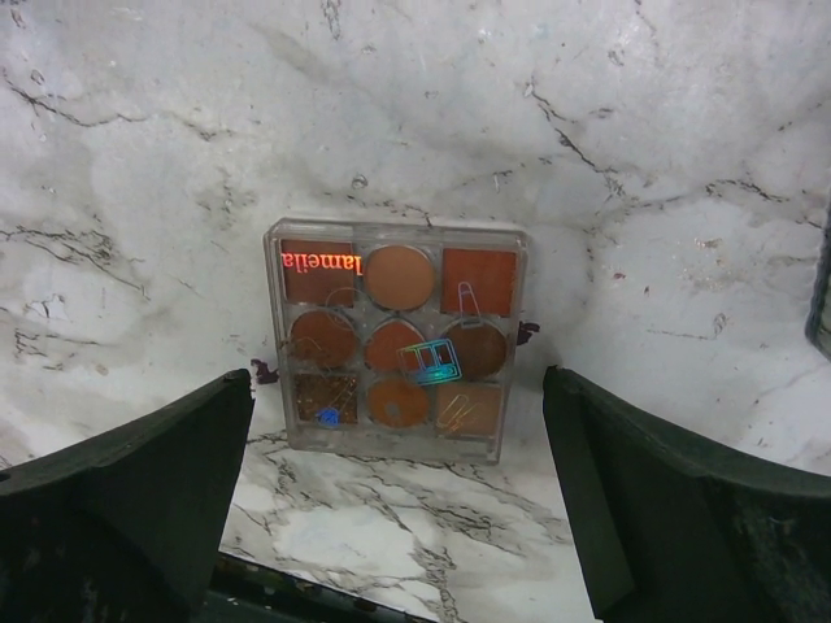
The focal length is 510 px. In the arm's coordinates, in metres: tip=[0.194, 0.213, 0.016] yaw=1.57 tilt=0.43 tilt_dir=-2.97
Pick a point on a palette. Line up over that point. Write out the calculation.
Palette: at (396, 317)
Where the gripper would land: (399, 381)
Gap right in the picture ~ 0.000 m
Gap up in the picture ~ 0.022 m
Picture right, in the arm's axes = (cos(yaw), sin(yaw)) = (cos(1.57), sin(1.57)) = (0.001, 1.000)
Picture up, in the arm's axes = (-sin(yaw), cos(yaw)) = (-1.000, 0.001)
Move = gap right * picture right + gap up * picture up = 0.000 * (0.001, 1.000) + 0.022 * (-1.000, 0.001) = (-0.022, 0.000) m
Target = tip + move = (0.194, 0.213) + (-0.022, 0.000) = (0.172, 0.213) m
Distance to move = sqrt((-0.022)**2 + 0.000**2) = 0.022 m
Already lined up (within 0.02 m)? 0.022 >= 0.02, so no
